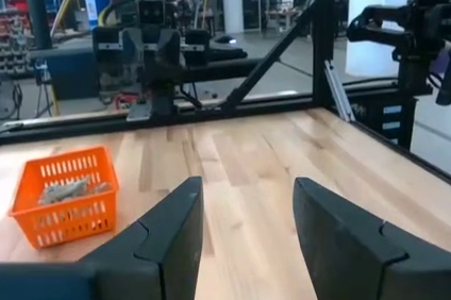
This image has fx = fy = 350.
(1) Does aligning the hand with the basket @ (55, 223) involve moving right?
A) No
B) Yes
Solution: A) No
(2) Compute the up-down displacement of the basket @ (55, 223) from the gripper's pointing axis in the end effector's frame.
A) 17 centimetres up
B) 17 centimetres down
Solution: B) 17 centimetres down
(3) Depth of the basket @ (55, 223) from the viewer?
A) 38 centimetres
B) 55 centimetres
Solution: A) 38 centimetres
